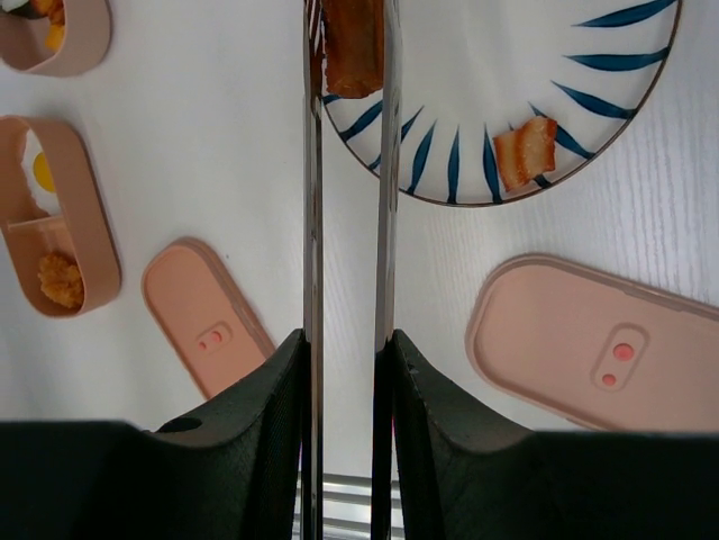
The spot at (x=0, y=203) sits 43 cm from the camera.
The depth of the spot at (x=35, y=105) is 42 cm.
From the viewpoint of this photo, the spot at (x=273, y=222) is 35 cm away.
